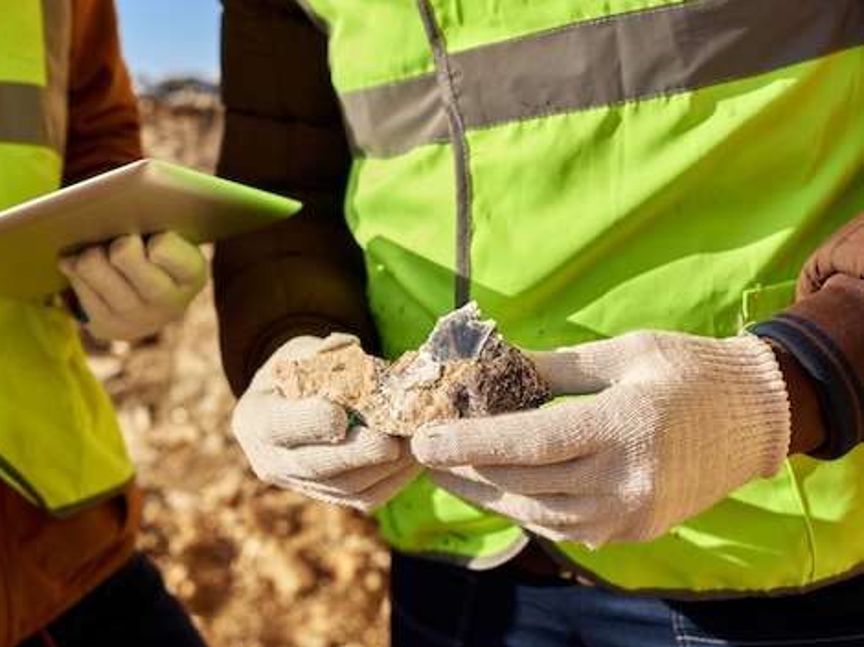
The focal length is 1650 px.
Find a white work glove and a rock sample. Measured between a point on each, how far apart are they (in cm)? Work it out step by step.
White work glove: pixel (622, 438), depth ~ 73.8 cm
Rock sample: pixel (420, 375), depth ~ 79.9 cm
Difference across the image ~ 8.9 cm
Depth difference = 79.9 - 73.8 = 6.1 cm
Distance = sqrt(difference across the image**2 + depth difference**2) = sqrt(8.9**2 + 6.1**2) = 10.8 cm
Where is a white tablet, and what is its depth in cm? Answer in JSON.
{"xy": [68, 228], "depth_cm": 91.6}
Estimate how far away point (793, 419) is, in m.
0.770
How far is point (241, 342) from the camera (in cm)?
98.2
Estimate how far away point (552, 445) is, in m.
0.735
